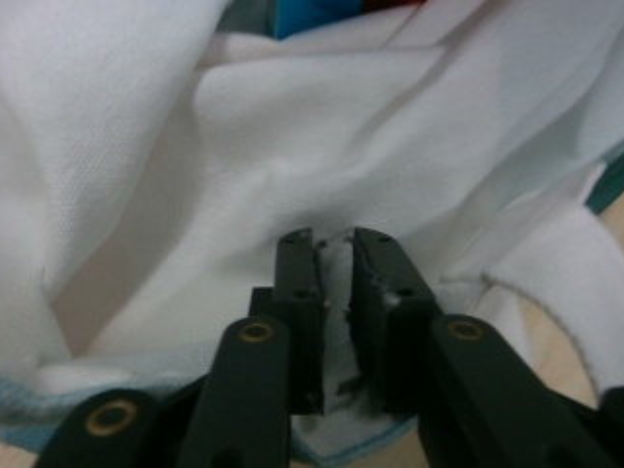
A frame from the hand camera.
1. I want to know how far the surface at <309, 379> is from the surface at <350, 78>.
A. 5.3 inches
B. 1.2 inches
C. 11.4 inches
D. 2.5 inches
D.
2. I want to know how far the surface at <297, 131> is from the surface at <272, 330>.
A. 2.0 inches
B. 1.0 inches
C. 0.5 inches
A.
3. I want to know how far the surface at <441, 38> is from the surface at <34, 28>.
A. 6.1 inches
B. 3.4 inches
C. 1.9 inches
B.
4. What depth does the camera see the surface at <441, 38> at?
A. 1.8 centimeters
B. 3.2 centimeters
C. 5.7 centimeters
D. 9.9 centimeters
D.
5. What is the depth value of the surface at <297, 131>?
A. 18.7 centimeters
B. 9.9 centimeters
B.
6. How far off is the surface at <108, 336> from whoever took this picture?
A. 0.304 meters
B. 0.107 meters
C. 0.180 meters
B.
